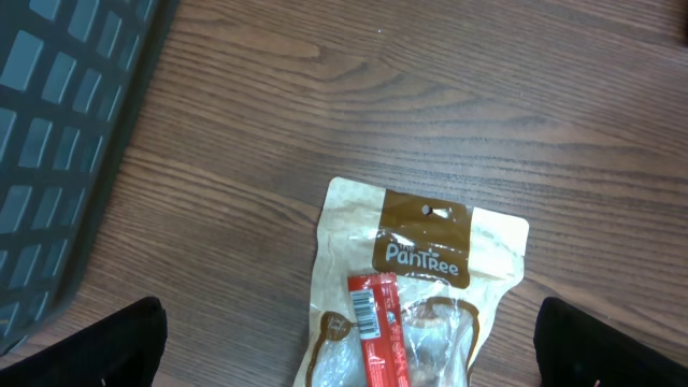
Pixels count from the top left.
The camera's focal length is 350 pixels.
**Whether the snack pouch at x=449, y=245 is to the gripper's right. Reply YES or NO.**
YES

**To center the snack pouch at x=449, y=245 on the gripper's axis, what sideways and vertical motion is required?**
77mm right, then 75mm down

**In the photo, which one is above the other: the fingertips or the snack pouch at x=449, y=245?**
the snack pouch at x=449, y=245

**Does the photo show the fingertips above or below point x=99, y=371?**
above

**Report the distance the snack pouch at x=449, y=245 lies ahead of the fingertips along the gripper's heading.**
144mm

